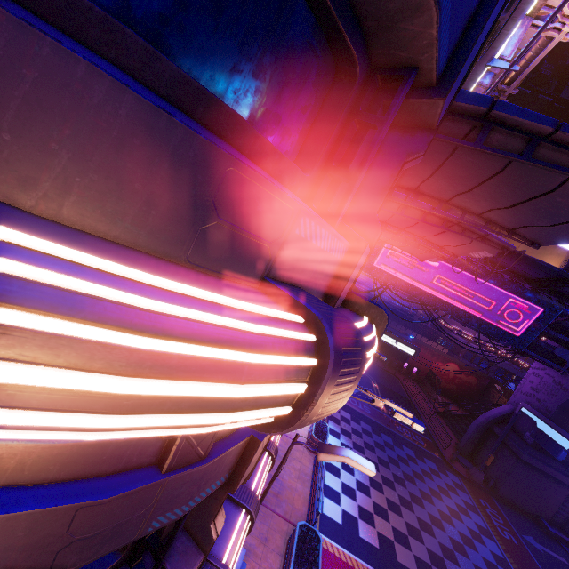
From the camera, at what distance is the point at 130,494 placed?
2064 millimetres

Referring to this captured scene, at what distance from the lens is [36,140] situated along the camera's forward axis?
3.73 feet

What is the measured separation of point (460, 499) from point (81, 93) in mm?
26932

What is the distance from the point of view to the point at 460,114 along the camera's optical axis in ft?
13.3

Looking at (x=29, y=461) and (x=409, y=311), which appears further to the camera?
(x=409, y=311)

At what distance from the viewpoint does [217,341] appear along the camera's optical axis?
45.4 inches

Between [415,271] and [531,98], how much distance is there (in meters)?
66.2

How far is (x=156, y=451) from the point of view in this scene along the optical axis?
2.27m

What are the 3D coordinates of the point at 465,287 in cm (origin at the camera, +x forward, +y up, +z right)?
(2198, -24, 1398)

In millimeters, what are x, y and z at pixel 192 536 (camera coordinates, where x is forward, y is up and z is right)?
(4000, -3544, -1294)

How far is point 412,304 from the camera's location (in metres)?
44.5

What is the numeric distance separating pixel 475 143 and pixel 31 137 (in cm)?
493

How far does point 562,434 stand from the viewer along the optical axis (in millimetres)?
17828

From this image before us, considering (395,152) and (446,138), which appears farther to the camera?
(446,138)

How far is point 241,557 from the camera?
9242 millimetres

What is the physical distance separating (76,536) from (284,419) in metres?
1.69

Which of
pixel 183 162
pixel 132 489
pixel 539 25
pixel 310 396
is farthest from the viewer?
pixel 539 25

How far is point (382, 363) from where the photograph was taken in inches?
1785

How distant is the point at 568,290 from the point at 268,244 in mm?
26106

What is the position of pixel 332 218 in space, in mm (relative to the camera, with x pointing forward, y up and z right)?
(2750, 640, 468)

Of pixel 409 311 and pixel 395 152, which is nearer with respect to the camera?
pixel 395 152

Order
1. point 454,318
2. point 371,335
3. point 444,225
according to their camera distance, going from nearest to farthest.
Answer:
point 371,335, point 444,225, point 454,318

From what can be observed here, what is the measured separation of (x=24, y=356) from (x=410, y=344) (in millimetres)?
24828
